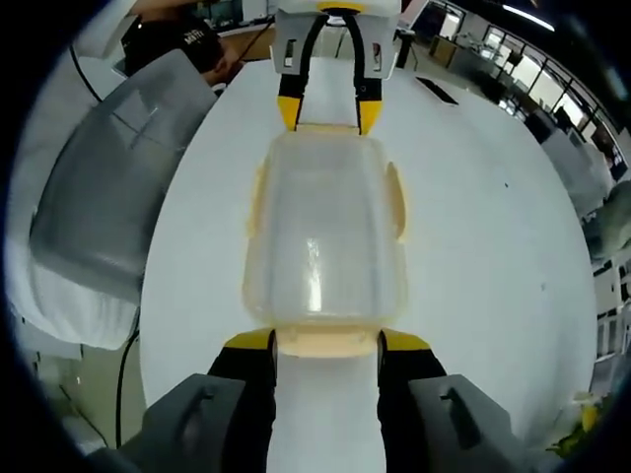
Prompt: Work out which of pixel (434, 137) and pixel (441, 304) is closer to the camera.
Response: pixel (441, 304)

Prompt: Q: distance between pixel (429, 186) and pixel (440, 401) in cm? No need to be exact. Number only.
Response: 27

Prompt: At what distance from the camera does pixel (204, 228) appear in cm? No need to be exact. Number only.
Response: 21

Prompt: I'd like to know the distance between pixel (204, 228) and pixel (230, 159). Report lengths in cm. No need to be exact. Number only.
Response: 11

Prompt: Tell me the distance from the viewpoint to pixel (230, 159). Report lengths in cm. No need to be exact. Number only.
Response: 26

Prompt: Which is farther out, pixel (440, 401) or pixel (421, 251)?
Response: pixel (421, 251)

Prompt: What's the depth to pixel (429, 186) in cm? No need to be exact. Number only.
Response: 26

